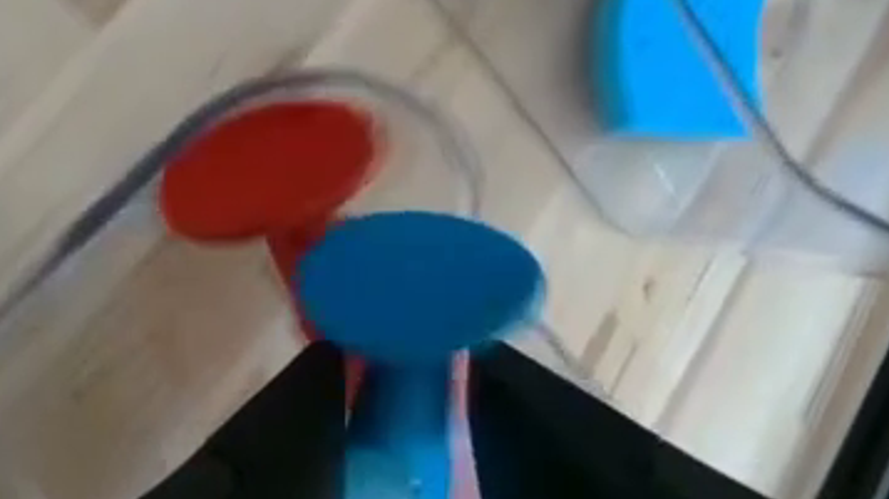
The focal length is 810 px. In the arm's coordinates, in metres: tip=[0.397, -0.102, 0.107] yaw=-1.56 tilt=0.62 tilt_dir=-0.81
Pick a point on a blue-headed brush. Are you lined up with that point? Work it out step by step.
Blue-headed brush: at (406, 291)
Spot straight below the gripper: (180, 321)
Offset right in the picture ≈ -0.009 m (measured in the arm's xy plane; from this camera angle, the point appears right of the landing spot)
Offset up in the picture ≈ 0.011 m
Picture right, in the arm's axes = (cos(yaw), sin(yaw)) = (cos(-1.56), sin(-1.56)) = (0.011, -1.000)
Picture up, in the arm's axes = (-sin(yaw), cos(yaw)) = (1.000, 0.011)
Move = offset right × picture right + offset up × picture up = -0.009 × (0.011, -1.000) + 0.011 × (1.000, 0.011) = (0.011, 0.009) m
New position = tip + move = (0.397, -0.102) + (0.011, 0.009) = (0.408, -0.093) m
Distance to move = √(0.011² + 0.009²) = 0.014 m
Lined up (within 0.02 m)? 0.014 < 0.02, so yes
